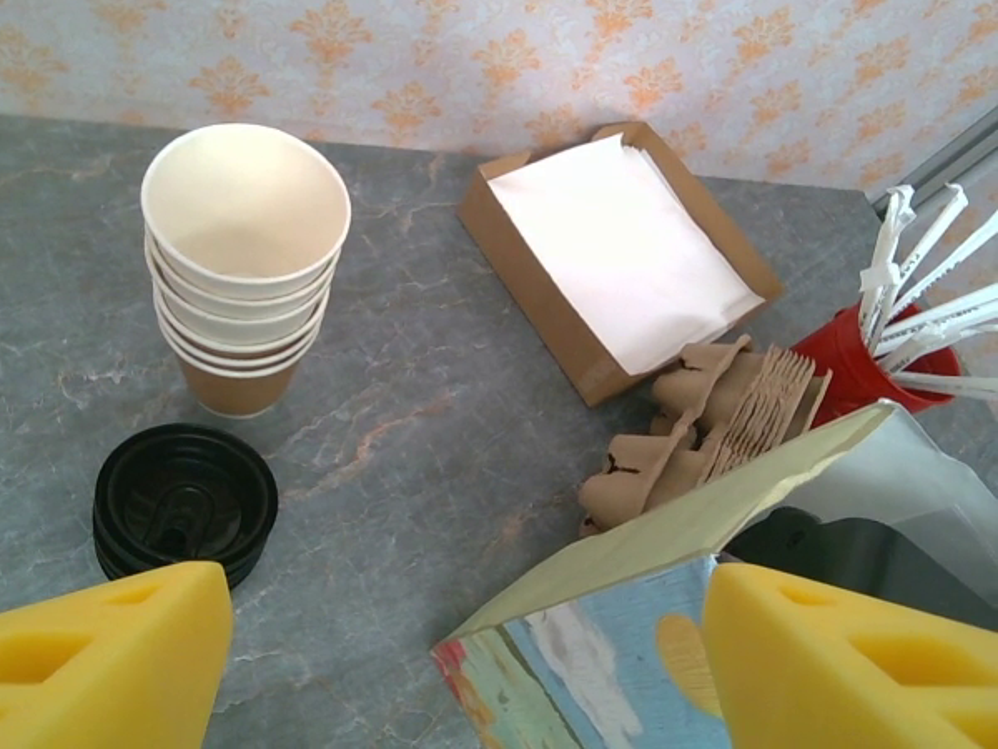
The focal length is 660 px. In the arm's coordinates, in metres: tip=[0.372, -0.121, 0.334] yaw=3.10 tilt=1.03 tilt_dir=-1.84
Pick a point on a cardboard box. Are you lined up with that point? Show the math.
Cardboard box: at (578, 350)
Spot straight below the gripper: (268, 700)
Gap right in the image ≈ 0.190 m
Gap up in the image ≈ 0.237 m
Image right, in the arm's axes = (cos(yaw), sin(yaw)) = (cos(3.10), sin(3.10)) = (-0.999, 0.042)
Image up, in the arm's axes = (-sin(yaw), cos(yaw)) = (-0.042, -0.999)
Move = gap right * image right + gap up * image up = 0.190 * (-0.999, 0.042) + 0.237 * (-0.042, -0.999) = (-0.200, -0.229) m
New position = tip + move = (0.372, -0.121) + (-0.200, -0.229) = (0.172, -0.350) m
Distance to move = sqrt((-0.200)^2 + (-0.229)^2) = 0.304 m
Lined up (within 0.02 m)? 0.304 >= 0.02, so no
